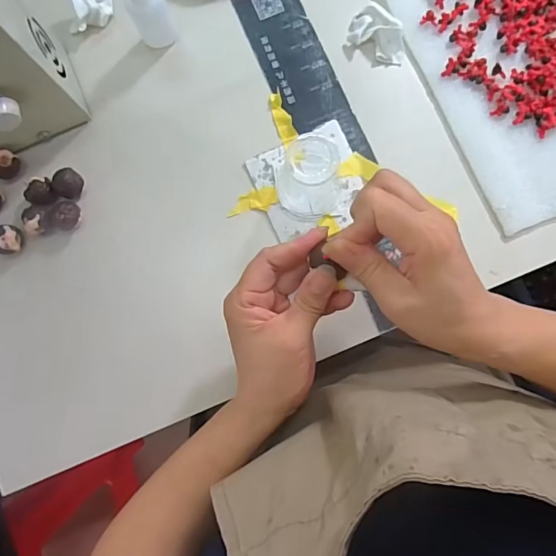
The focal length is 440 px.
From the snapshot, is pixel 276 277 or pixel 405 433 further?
pixel 276 277

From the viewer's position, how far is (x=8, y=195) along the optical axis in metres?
0.384

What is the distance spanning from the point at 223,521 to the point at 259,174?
26.3 centimetres

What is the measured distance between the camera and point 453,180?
0.374 meters

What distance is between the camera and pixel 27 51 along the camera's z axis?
0.306 m

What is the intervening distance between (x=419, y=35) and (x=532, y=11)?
9.6 centimetres

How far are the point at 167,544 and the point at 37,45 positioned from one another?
380 millimetres

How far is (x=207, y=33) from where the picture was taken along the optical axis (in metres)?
0.399

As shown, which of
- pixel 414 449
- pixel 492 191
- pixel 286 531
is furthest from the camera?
pixel 492 191

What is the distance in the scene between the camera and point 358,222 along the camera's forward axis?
0.249 metres

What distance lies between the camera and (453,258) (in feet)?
0.791

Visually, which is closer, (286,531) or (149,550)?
(286,531)

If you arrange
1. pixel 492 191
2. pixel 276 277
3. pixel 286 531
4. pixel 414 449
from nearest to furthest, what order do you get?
pixel 414 449 → pixel 286 531 → pixel 276 277 → pixel 492 191

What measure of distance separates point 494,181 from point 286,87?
0.656ft

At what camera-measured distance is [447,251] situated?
23.8 cm

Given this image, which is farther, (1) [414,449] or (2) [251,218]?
(2) [251,218]

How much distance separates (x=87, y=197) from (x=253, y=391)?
237mm

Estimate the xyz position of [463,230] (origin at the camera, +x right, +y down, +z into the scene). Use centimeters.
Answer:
(15.7, -4.1, 37.0)

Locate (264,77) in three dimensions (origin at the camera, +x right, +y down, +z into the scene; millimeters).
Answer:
(-12, -184, 392)

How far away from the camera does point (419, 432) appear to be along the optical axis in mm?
218

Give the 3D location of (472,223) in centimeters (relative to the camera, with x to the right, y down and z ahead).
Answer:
(16.4, -4.7, 36.9)

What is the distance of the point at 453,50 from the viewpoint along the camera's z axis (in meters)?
0.379

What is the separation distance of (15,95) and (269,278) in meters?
0.261
